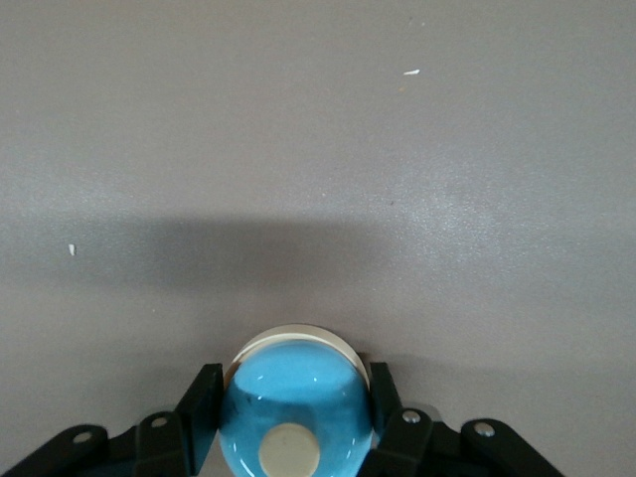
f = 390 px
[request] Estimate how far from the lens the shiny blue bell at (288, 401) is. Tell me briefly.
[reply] It's about 130 mm away.
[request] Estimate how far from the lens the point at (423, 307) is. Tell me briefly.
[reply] It's about 162 mm away.
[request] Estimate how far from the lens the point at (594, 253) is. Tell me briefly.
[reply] It's about 159 mm away.
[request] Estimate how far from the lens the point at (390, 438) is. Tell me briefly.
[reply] It's about 101 mm away.
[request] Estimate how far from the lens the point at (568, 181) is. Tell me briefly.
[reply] It's about 159 mm away.
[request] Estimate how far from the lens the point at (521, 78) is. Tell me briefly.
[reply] It's about 159 mm away.
